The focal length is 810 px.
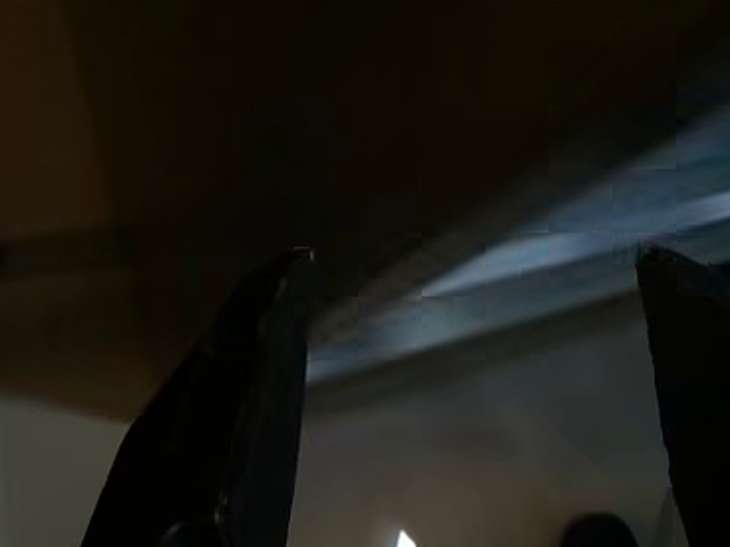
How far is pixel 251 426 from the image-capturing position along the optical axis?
0.08 meters

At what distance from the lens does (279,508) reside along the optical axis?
3.45 inches

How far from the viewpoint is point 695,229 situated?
15.81 inches

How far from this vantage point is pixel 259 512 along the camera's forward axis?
0.08 meters

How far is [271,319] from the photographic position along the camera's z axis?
9.2cm

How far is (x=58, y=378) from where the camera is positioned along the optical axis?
2.074 feet

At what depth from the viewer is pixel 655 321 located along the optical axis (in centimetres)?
10.5
